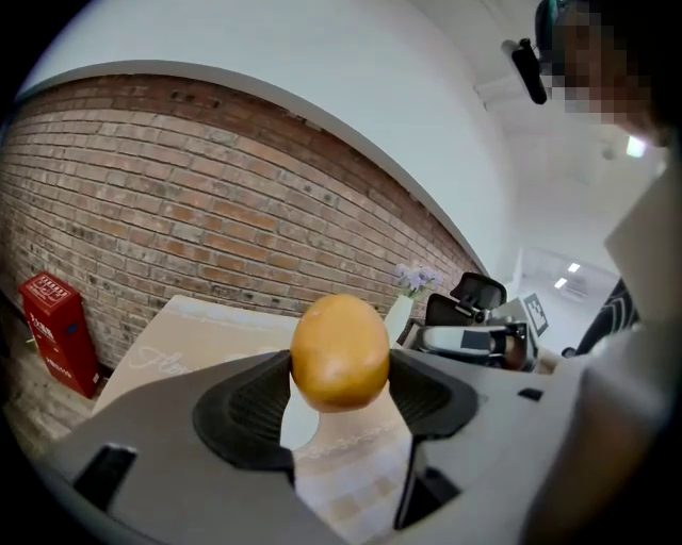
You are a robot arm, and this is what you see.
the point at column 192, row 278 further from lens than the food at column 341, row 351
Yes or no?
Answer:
Yes.
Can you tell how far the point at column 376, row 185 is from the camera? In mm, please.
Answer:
I'd estimate 683 mm.
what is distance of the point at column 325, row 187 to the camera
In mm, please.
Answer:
The depth is 590 mm.
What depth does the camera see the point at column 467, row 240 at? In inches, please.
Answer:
Its depth is about 38.2 in.
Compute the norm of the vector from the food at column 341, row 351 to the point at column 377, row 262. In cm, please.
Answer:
77.3 cm or so.
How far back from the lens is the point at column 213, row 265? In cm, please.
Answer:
Roughly 48.9 cm from the viewpoint.
